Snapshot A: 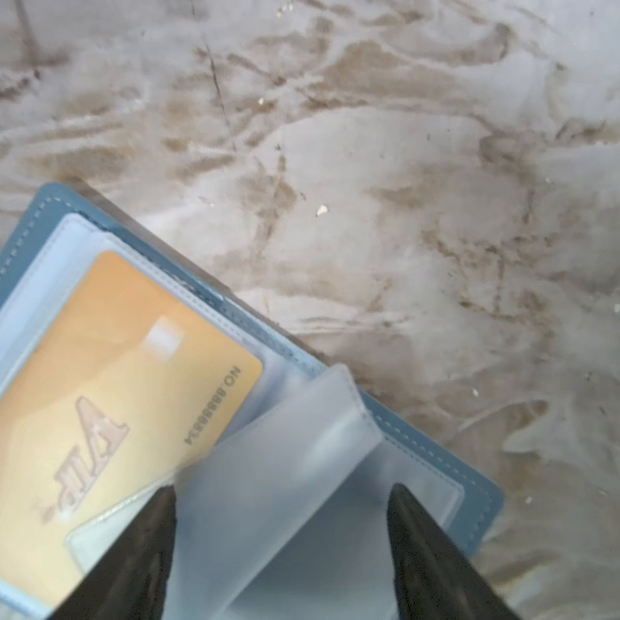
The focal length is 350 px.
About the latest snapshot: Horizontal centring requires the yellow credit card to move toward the right.
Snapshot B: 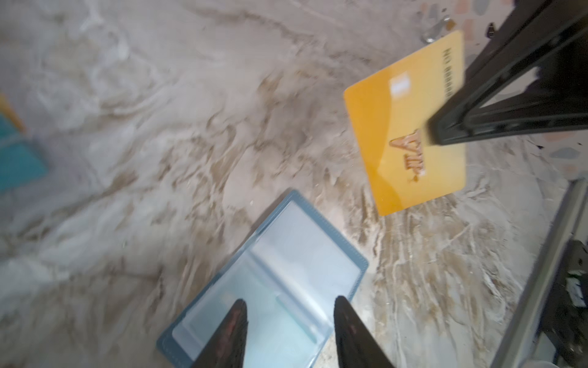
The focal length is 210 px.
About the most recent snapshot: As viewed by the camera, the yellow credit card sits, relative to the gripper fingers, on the right.
